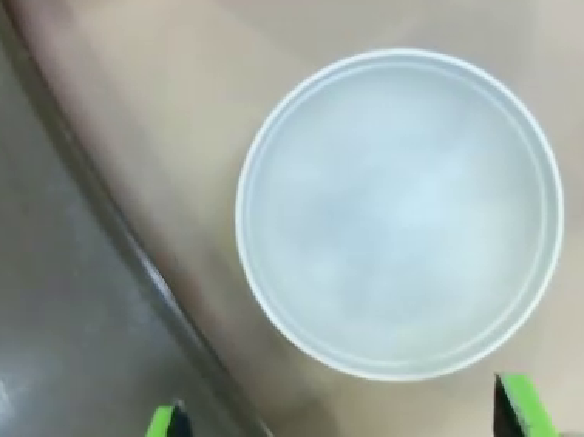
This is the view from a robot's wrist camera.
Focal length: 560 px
Query: What's the additional depth of the spot at pixel (278,31) compared with the spot at pixel (266,304)? Roughly is fine.
Result: 43mm
Query: If you measured straight from the spot at pixel (547,334) to the spot at pixel (57,314) with a ruler, what would you get? Roughly is fine.
Result: 217mm
Query: For the log: distance between the spot at pixel (543,392) and the spot at pixel (266,304)? Roughly is fine.
Result: 144mm
Query: For the log: distance between the spot at pixel (422,162) and the spot at pixel (278,31)? Roughly is fine.
Result: 81mm
Query: What distance is the spot at pixel (543,392) from the camera at? Roughly is fine.
Result: 234mm
Query: So how far away from us is the spot at pixel (422,162) in this picture? Roughly is fine.
Result: 228mm
Query: Could you estimate how far the spot at pixel (57,314) is from the camera? Roughly is fine.
Result: 228mm
